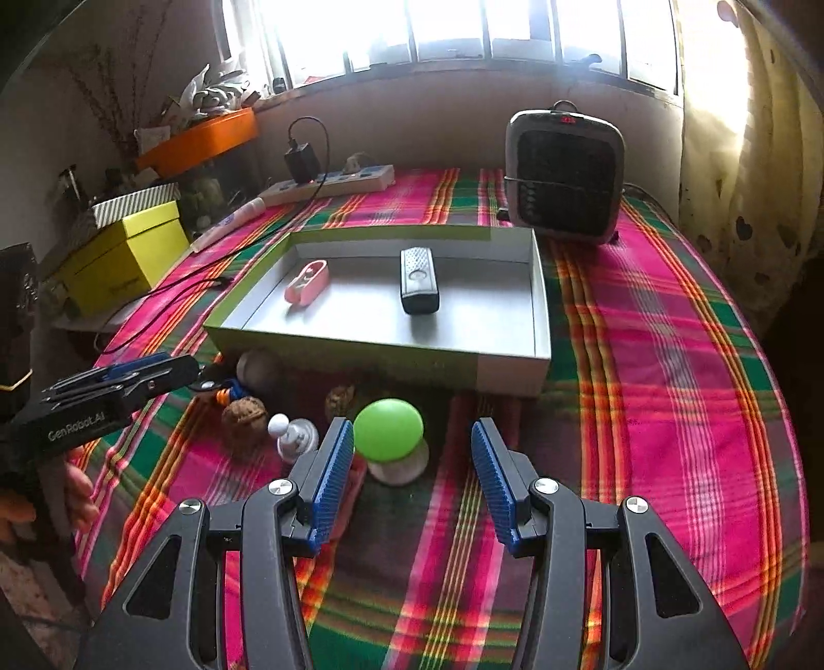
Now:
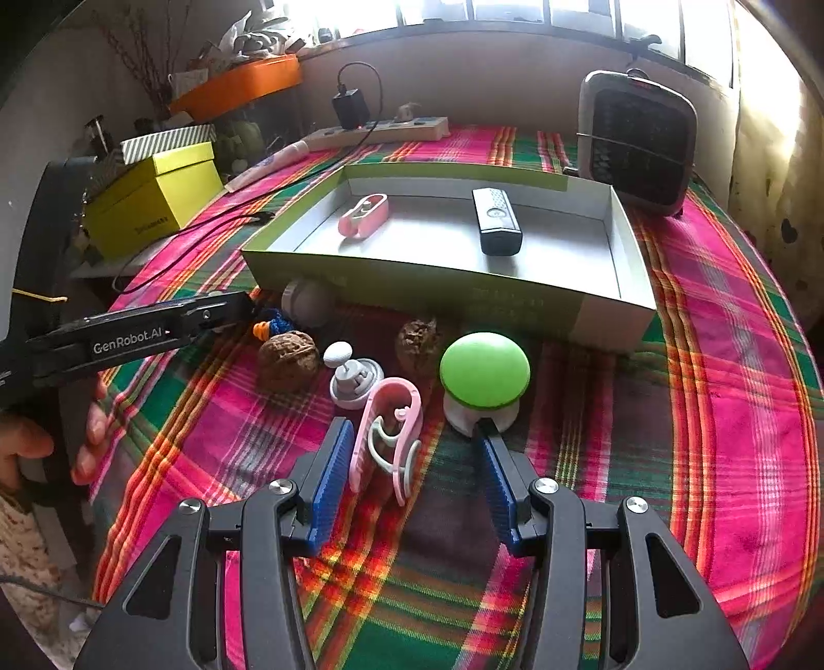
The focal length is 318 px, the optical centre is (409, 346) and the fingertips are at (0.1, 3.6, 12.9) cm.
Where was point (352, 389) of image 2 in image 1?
[293, 450]
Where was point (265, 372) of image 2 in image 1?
[228, 432]
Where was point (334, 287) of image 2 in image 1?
[279, 357]
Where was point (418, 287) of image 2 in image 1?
[343, 356]
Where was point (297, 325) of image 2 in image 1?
[251, 391]
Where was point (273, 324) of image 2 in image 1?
[232, 391]
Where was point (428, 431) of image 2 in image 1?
[354, 477]
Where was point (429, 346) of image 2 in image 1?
[349, 407]
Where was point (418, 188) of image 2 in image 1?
[357, 250]
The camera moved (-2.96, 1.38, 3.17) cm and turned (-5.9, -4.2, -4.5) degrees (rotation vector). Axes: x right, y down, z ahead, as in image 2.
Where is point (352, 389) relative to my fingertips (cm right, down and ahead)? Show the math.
In image 1: (293, 450)
Lens distortion: too large to triangulate
Depth by eye ≈ 13.4 cm
Right of the camera = (x - centre x) * depth / focal length = (352 - 409) * 13.4 / 318 = -2.4 cm
Down from the camera = (y - centre y) * depth / focal length = (389 - 346) * 13.4 / 318 = 1.8 cm
From the fingertips = (right, down, depth) - fingertips = (-2.4, 1.8, 13.4) - (0.1, 3.6, 12.9) = (-2.5, -1.8, 0.5) cm
If I closed now, would that point be between the fingertips? maybe
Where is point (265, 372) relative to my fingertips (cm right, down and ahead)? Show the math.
In image 1: (228, 432)
Lens distortion: too large to triangulate
Depth by eye ≈ 13.8 cm
Right of the camera ≈ -6.7 cm
Down from the camera ≈ 1.3 cm
From the fingertips = (right, down, depth) - fingertips = (-6.7, 1.3, 13.8) - (0.1, 3.6, 12.9) = (-6.8, -2.3, 0.9) cm
If I closed now, would that point be between the fingertips? no
